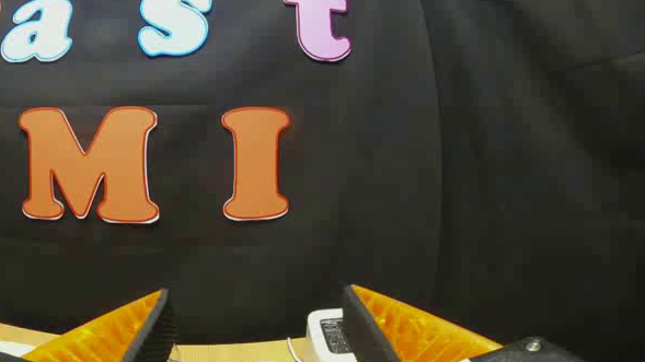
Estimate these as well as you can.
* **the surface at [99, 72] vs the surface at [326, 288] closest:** The surface at [99, 72]
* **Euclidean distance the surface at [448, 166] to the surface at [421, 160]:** 8.8 centimeters
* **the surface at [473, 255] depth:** 86.9 centimeters
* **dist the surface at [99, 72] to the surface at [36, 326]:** 81.5 centimeters
